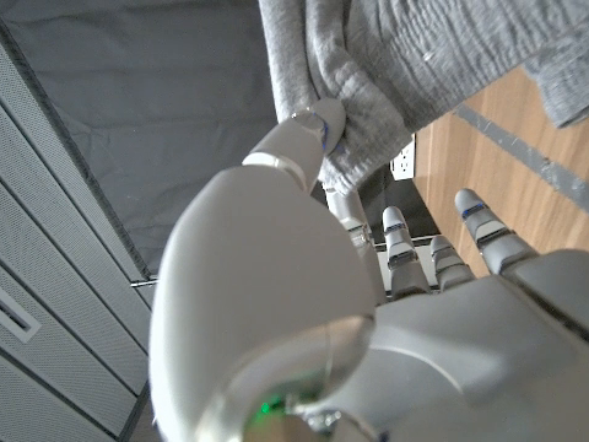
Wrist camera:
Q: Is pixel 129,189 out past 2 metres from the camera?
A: nope
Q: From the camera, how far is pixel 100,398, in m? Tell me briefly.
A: The depth of pixel 100,398 is 1.425 metres.
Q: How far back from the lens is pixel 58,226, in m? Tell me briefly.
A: Pixel 58,226 sits 1.324 metres from the camera.
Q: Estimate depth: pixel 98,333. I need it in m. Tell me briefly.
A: In this image, the depth of pixel 98,333 is roughly 1.449 metres.
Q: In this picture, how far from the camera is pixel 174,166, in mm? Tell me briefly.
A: The distance from the camera to pixel 174,166 is 726 millimetres.
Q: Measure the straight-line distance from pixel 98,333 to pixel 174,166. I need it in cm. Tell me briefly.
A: From pixel 98,333 to pixel 174,166 it is 115.8 centimetres.
